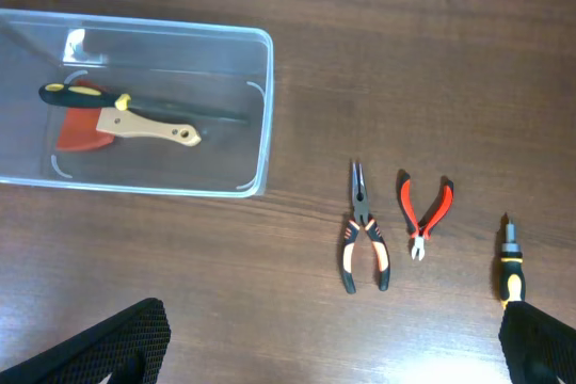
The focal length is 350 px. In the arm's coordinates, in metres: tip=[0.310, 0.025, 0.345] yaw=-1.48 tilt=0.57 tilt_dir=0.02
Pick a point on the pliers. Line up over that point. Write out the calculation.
Pliers: pixel (364, 219)
Where the gripper would land: (322, 255)
Offset right in the picture ≈ 0.052 m
Offset up in the picture ≈ 0.046 m
Picture right, in the arm's axes = (cos(yaw), sin(yaw)) = (cos(-1.48), sin(-1.48)) = (0.091, -0.996)
Picture up, in the arm's axes = (-sin(yaw), cos(yaw)) = (0.996, 0.091)
Move = offset right · picture right + offset up · picture up = 0.052 · (0.091, -0.996) + 0.046 · (0.996, 0.091) = (0.051, -0.048) m
New position = tip + move = (0.310, 0.025) + (0.051, -0.048) = (0.361, -0.023) m
Distance to move = √(0.051² + (-0.048)²) = 0.070 m
Lined up before the move (within 0.02 m)? 0.070 ≥ 0.02, so no
